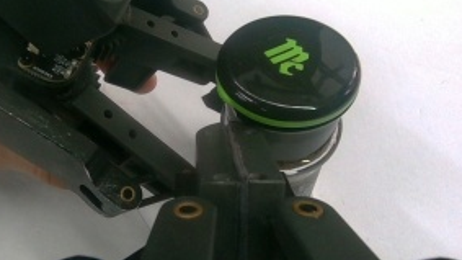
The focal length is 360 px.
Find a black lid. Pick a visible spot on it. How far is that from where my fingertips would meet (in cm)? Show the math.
Where the fingertips would meet: pixel (221, 152), depth: about 11.2 cm
Black lid: pixel (289, 64), depth: about 10.1 cm
Forward = object depth - fingertip depth = 10.1 - 11.2 = -1.1 cm
Right of the fingertips: about 1.9 cm
Down from the fingertips: about -2.6 cm
Total distance = sqrt(forward^2 + right^2 + down^2) = sqrt((-1.1)^2 + 1.9^2 + (-2.6)^2) = 3.4 cm
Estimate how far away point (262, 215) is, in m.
0.091
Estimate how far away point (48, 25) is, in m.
0.071
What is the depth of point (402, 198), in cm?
18.3
